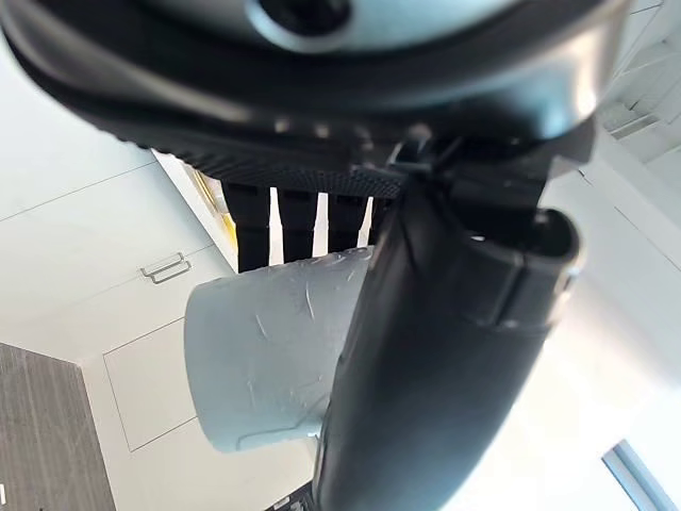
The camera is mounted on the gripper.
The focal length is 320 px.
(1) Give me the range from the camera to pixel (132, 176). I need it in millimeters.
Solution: Estimated at 795 mm.
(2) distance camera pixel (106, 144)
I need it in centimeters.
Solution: Pixel (106, 144) sits about 70.8 cm away.
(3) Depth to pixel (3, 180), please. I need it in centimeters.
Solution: About 66.4 cm.
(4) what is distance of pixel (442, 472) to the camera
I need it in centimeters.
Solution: The camera is 6.3 cm from pixel (442, 472).
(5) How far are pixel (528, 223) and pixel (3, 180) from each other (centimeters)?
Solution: 99.6 cm or so.
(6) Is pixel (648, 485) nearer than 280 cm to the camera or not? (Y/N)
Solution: Y
